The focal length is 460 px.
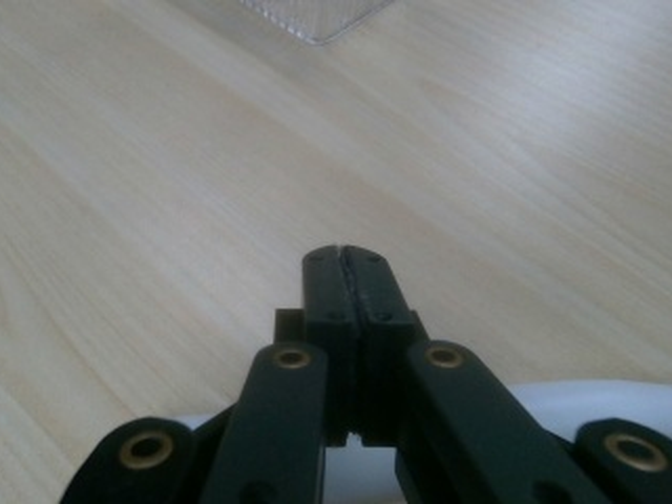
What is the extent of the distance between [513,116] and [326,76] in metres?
0.087

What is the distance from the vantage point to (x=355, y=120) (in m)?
0.200

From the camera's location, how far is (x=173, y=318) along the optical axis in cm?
14.6

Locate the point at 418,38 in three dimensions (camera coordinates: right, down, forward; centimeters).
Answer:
(4.1, -10.8, 23.4)

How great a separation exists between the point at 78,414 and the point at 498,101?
21.0 cm

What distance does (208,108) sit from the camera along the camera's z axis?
0.194 m

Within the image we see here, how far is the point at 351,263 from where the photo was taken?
98 millimetres

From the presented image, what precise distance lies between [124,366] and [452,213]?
0.129 meters

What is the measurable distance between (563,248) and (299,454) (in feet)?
0.514

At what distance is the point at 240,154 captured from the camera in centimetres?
18.3

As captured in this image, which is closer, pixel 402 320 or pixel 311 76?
pixel 402 320

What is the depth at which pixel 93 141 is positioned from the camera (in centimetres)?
17.8

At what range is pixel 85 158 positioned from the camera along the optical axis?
173 millimetres

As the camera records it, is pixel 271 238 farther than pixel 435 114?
No

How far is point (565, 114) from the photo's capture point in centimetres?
21.7

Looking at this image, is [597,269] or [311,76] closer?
[597,269]

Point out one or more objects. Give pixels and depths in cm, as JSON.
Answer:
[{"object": "tube", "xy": [610, 404], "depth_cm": 10.9}]

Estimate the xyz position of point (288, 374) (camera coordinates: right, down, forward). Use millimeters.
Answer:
(-7, 18, 67)
